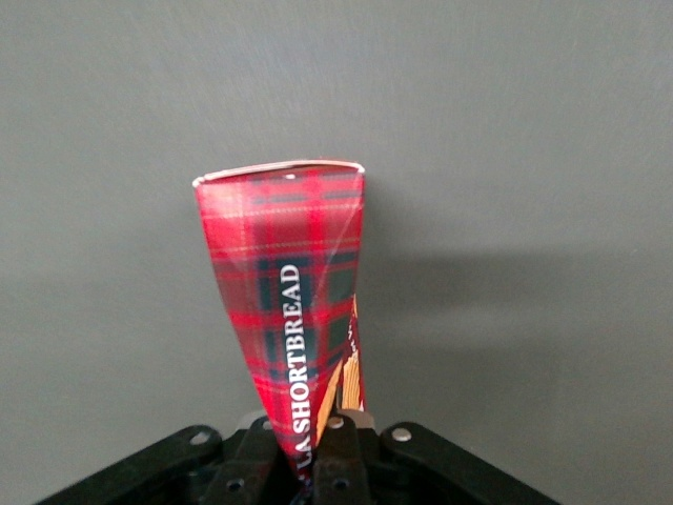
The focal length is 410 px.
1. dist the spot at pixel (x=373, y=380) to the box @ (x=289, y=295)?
About 16.6 cm.
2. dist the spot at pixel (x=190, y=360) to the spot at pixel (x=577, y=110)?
About 25.7 cm.
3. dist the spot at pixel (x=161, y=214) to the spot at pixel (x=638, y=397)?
About 30.0 cm.
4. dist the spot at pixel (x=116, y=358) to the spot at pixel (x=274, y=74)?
About 19.0 cm.
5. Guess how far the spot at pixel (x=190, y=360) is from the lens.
About 24.6 cm.
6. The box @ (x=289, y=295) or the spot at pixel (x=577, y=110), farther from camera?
The spot at pixel (x=577, y=110).
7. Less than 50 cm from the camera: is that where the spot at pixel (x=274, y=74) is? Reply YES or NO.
YES.
